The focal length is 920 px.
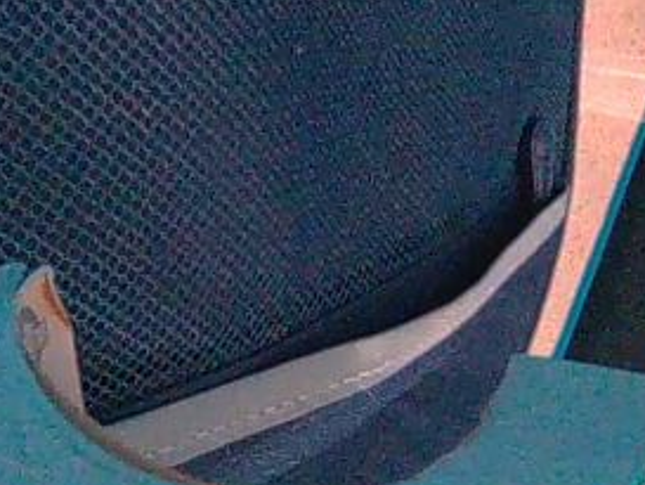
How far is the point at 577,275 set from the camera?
26.32 inches

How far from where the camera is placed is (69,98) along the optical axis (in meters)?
0.13

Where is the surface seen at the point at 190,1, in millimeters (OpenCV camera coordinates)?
(-21, -38, 146)

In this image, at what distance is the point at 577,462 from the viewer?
0.218ft

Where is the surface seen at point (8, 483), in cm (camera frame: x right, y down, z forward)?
(-2.1, 1.6, 5.9)

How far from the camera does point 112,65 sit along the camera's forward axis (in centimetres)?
13.8

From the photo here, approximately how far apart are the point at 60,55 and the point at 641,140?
677mm

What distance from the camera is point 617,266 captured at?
730mm

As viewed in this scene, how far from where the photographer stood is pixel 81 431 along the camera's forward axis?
0.215 ft

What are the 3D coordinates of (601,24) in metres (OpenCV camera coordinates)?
(0.170, -0.133, 0.570)

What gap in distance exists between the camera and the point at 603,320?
71.8cm

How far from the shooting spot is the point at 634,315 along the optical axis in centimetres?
70.9

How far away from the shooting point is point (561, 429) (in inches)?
2.76
